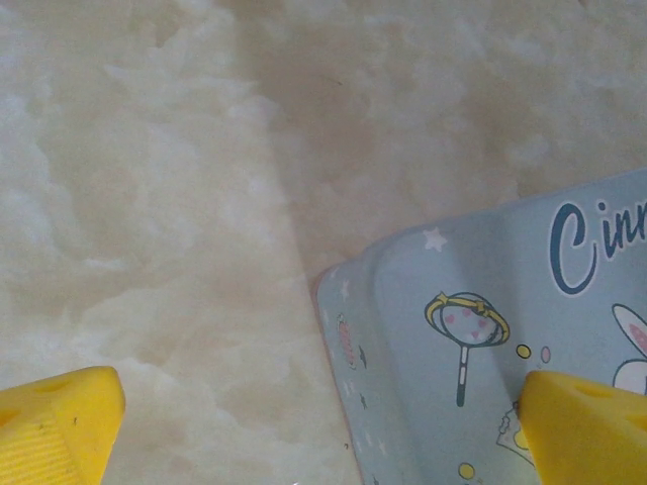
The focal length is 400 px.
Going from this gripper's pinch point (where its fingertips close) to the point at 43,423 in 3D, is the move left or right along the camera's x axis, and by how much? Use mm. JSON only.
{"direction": "left", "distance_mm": 49}

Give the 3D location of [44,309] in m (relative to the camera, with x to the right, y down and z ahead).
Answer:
(-0.097, 0.023, 0.141)

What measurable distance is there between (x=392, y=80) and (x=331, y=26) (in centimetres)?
3.7

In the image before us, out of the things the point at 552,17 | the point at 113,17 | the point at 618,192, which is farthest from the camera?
the point at 552,17

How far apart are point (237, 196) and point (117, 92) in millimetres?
63

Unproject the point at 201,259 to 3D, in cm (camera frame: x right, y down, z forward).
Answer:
(-4.5, 0.5, 15.5)

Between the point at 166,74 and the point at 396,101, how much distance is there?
0.331ft

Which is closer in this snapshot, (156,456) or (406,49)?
(156,456)

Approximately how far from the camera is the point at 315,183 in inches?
6.65

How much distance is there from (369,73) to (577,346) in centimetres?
14.0

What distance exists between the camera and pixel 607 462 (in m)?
0.068

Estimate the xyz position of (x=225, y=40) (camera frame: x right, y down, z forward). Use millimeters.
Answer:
(-39, -88, 170)

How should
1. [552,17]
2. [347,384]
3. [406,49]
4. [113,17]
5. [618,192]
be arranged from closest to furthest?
[618,192] < [347,384] < [113,17] < [406,49] < [552,17]

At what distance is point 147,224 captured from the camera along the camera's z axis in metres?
0.152

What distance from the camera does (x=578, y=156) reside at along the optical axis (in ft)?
0.659

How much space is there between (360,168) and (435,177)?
0.117 ft

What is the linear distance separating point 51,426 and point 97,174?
4.16 inches

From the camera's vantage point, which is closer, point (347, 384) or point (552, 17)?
point (347, 384)

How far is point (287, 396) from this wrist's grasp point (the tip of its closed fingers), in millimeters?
66

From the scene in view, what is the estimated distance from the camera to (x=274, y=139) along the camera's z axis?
0.168m

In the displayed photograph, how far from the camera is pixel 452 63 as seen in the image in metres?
0.193

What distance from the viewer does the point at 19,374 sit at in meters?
0.136

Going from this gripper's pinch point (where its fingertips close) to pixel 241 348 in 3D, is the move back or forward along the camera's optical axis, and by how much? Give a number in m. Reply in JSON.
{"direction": "forward", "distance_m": 0.059}

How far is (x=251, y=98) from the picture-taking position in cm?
16.8

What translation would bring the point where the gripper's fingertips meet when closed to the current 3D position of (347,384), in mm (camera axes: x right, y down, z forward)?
(10, 15, 46)

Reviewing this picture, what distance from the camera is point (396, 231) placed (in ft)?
0.569

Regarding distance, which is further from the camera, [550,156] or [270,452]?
[550,156]
